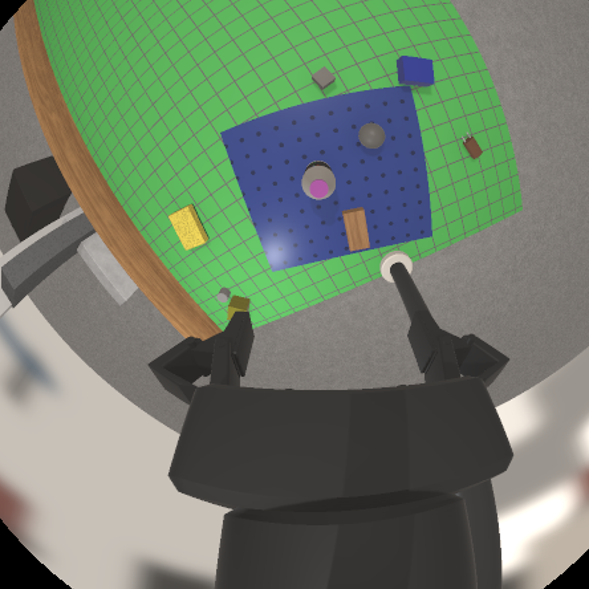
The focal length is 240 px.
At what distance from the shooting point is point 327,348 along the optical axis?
2001 millimetres

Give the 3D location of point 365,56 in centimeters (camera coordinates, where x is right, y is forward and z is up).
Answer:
(14.3, 32.1, 49.8)

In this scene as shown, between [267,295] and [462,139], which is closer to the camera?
[462,139]

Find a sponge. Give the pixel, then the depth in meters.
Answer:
(189, 227), 0.569 meters

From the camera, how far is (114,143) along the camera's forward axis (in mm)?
459

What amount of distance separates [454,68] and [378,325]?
67.86 inches

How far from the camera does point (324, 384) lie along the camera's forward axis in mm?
2334

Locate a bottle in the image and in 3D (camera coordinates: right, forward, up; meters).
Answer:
[319,185], at (0.037, 0.355, 0.171)

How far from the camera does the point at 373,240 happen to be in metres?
0.58

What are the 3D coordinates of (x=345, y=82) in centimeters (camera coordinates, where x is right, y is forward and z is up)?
(10.2, 36.7, 44.2)

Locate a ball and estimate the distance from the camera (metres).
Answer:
(372,135), 0.389 metres

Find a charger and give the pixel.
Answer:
(472, 146)

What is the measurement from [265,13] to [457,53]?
0.45m

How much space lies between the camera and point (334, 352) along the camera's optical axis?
2.03 meters

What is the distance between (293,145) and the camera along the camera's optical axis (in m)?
0.46

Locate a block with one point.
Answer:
[356, 228]

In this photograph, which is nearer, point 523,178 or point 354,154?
point 354,154

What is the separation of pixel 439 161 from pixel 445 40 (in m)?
0.32

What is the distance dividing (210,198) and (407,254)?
0.53 m

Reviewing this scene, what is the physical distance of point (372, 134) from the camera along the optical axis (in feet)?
1.27

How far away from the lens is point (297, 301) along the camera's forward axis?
721mm

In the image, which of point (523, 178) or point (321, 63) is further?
point (523, 178)

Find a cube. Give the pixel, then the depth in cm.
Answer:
(323, 78), 34.4 cm
